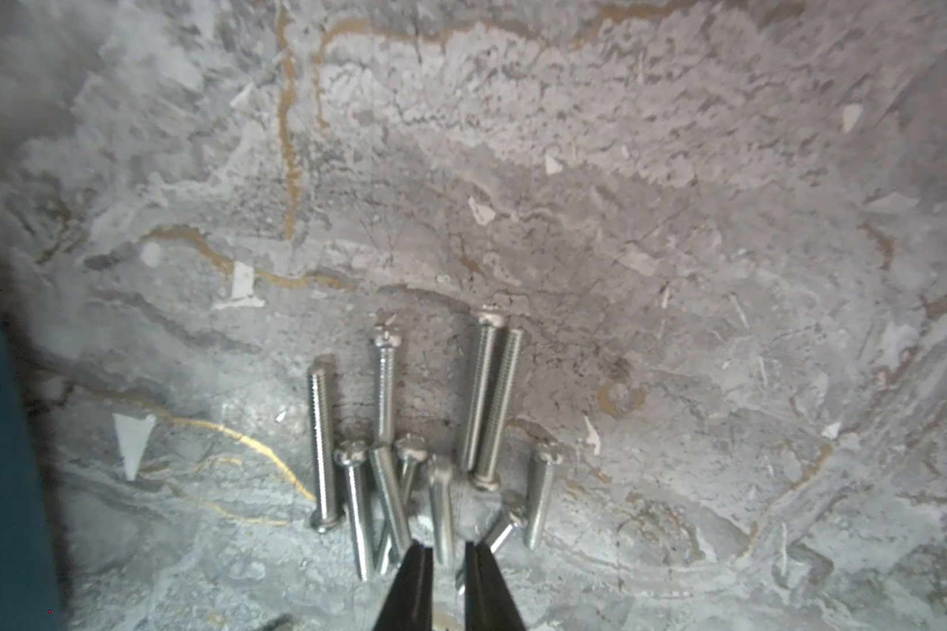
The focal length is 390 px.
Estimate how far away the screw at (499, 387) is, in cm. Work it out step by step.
Real span ≈ 4.4 cm
Opposite edges: (483, 489), (510, 328)
Apparent span = √((510 − 483)² + (489 − 328)²) = 163 px
Depth = focal length × real span ÷ apparent span = 390 × 4.4 ÷ 163 = 10.5 cm
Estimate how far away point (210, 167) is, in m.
0.086
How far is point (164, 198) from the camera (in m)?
0.086
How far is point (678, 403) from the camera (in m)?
0.116
